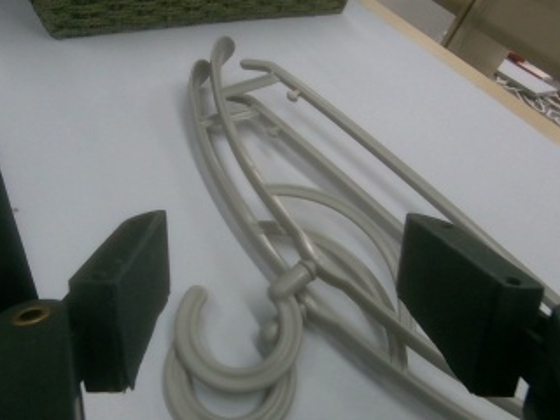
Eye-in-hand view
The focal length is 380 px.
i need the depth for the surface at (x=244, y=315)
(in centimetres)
Approximately 21.3 centimetres.
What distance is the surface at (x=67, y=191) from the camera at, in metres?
Approximately 0.235 metres.
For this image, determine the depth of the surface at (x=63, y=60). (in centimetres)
Approximately 31.7 centimetres.
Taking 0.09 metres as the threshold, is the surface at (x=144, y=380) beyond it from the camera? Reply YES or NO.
YES.
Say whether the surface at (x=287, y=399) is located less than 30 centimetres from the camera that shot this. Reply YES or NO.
YES.
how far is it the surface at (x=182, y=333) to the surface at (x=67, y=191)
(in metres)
Approximately 0.123 metres.
